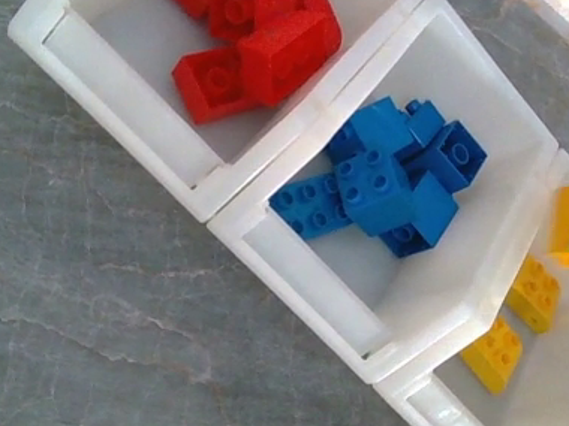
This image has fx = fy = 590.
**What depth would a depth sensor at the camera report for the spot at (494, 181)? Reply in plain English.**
I'd say 35.5 cm.

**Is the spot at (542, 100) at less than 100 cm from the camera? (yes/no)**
Yes.

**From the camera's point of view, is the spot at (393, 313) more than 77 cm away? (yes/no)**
No.

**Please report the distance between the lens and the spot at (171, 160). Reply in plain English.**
Close to 27.2 cm.

